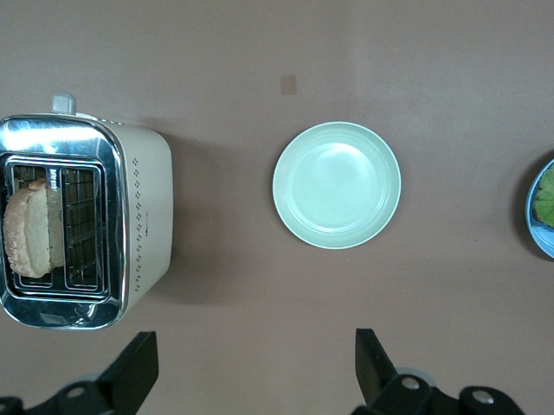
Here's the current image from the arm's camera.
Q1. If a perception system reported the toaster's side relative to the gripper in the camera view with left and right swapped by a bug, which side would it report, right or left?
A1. Right

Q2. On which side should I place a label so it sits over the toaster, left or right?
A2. Left

